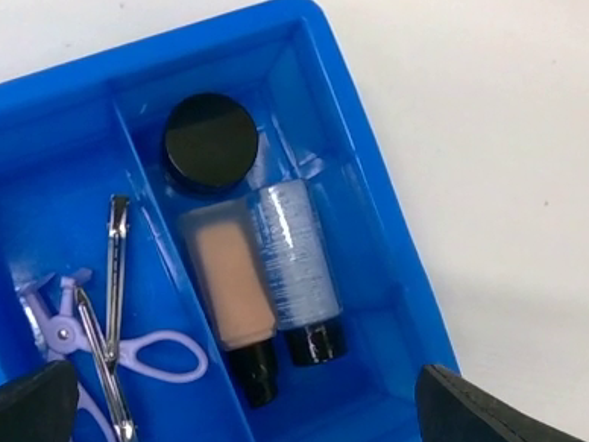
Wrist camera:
The forward distance from the fingertips along the gripper's axis to the beige tube located at (228, 292) is 10.3 cm.
Aligning the TCP with the beige tube located at (228, 292) requires a shift to the left.
Laterally, the black round jar located at (211, 140) lies away from the gripper tips by 2.1 cm left.
The forward offset of the black round jar located at (211, 140) from the gripper's fingertips along the gripper's pointing direction is 15.6 cm.
